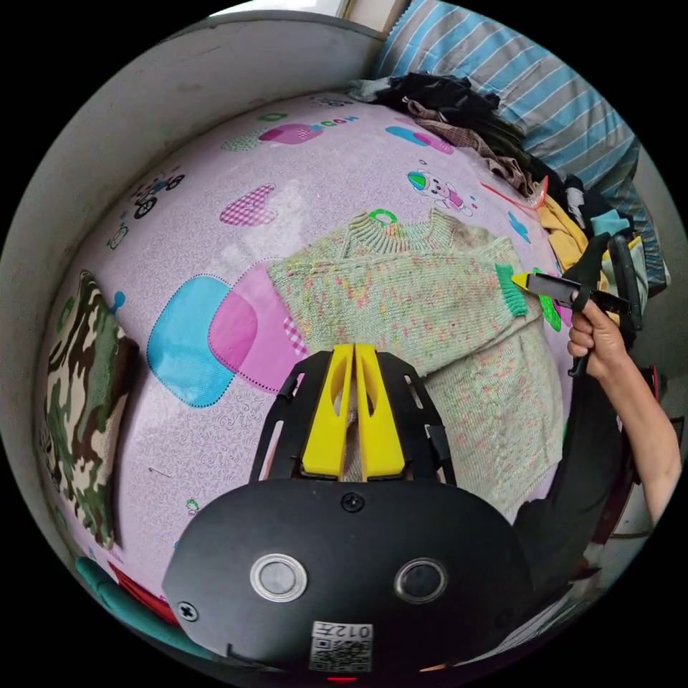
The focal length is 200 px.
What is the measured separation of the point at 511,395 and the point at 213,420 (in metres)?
0.36

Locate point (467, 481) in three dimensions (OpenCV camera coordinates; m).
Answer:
(0.147, 0.162, 0.189)

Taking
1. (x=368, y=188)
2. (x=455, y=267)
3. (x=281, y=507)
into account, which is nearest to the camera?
(x=281, y=507)

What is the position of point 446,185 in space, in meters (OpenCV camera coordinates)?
(0.206, -0.341, 0.307)

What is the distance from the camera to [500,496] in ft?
0.63

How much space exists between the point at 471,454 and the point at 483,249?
1.008ft

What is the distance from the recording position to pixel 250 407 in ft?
0.59

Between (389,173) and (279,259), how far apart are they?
0.915ft

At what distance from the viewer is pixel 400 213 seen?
0.856ft

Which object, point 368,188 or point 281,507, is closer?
point 281,507

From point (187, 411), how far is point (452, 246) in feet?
1.31

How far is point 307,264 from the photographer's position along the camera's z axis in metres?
0.20

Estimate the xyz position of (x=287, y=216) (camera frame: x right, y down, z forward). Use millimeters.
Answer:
(-80, -177, 229)

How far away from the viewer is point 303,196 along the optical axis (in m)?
0.24

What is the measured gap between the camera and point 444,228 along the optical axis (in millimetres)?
256

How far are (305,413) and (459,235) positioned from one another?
0.33 metres

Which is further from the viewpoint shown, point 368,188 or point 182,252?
point 368,188

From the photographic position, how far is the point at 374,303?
7.63 inches

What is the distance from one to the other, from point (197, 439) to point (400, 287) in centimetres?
26.6

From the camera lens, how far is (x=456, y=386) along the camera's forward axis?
207mm

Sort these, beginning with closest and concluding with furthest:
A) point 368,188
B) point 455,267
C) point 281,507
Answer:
point 281,507 → point 455,267 → point 368,188

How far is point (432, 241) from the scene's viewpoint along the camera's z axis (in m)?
0.25

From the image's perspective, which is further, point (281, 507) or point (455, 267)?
point (455, 267)
